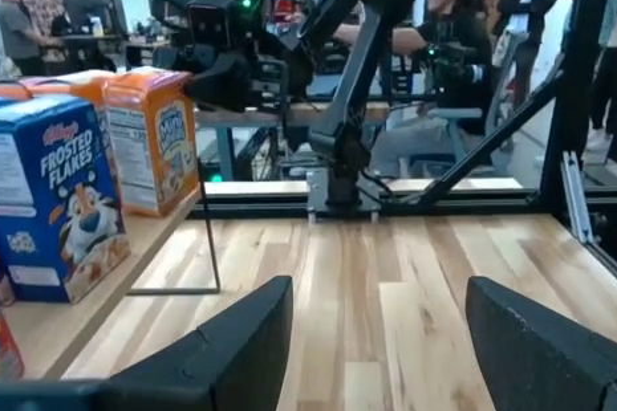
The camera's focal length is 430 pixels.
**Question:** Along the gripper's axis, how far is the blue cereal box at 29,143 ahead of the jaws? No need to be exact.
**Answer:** 15 cm

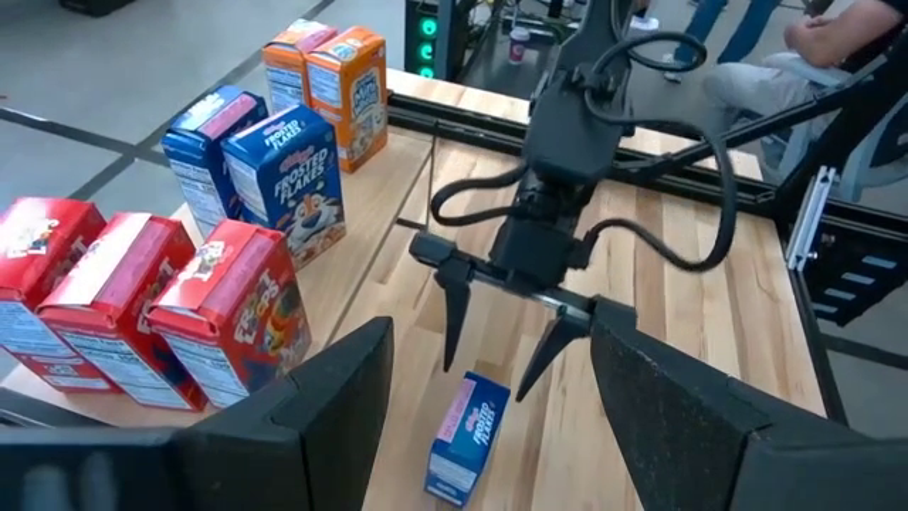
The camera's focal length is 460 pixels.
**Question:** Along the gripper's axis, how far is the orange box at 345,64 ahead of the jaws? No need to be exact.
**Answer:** 35 cm

